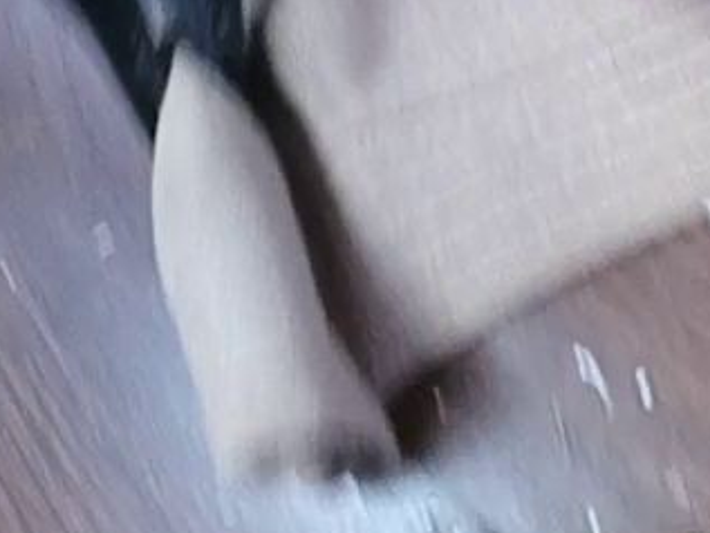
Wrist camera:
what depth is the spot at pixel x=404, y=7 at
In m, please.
Roughly 0.137 m
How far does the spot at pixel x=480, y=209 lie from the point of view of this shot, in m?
Roughly 0.120 m
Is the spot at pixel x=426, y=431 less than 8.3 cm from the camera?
No
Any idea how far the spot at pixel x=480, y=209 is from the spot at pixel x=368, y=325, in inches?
Roughly 1.0 in
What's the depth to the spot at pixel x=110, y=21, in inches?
Roughly 4.4 in
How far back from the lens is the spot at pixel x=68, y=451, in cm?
Roughly 15.1 cm
